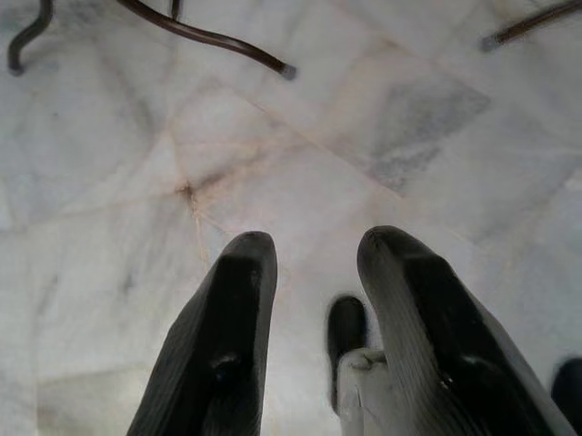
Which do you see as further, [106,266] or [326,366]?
[106,266]

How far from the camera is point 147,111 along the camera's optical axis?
2.617ft

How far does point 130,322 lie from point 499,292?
2.204ft

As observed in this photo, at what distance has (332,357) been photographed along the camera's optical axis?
2.058ft

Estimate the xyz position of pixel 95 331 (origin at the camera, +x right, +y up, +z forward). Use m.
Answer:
(-0.382, -0.224, 0.709)

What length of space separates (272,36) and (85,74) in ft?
1.471

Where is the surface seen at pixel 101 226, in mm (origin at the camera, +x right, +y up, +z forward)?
(-394, -20, 754)

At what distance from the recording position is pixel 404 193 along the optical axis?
67.0 cm

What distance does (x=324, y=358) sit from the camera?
0.642m

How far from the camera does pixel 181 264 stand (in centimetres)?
70.6

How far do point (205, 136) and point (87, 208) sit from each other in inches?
11.55

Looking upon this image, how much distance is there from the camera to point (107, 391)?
0.685m

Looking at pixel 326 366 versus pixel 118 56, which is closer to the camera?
pixel 326 366

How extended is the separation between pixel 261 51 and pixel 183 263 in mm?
431

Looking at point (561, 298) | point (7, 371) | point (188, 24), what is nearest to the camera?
point (561, 298)

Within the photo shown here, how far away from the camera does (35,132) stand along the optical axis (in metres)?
0.848

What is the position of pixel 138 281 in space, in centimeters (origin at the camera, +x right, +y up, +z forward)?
(-30.0, -12.6, 71.4)

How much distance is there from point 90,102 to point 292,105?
47.5cm

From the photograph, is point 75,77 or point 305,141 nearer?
point 305,141

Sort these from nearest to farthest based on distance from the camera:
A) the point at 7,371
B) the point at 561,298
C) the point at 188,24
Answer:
the point at 561,298 < the point at 7,371 < the point at 188,24

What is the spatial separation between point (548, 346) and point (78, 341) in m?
0.845

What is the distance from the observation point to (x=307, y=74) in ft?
2.451

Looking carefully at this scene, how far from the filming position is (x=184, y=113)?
0.773 meters
